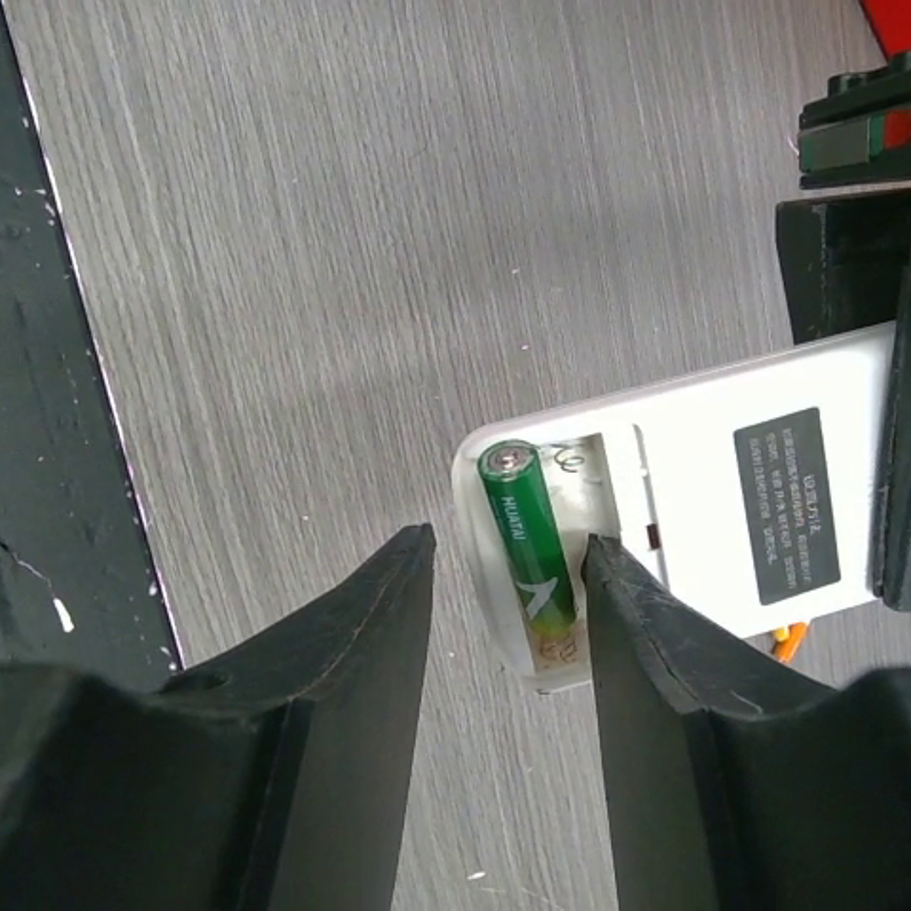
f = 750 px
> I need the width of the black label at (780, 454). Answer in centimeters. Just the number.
1.7
